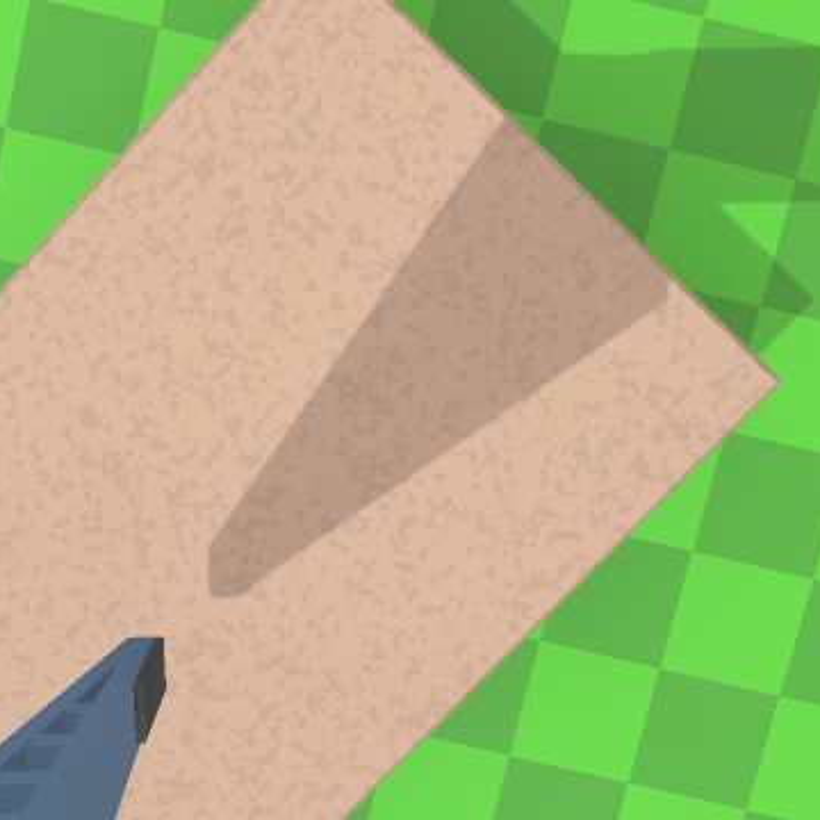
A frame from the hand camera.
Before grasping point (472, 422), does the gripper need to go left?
yes
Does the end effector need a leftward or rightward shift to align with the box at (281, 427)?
left
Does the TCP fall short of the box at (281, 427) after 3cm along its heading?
no
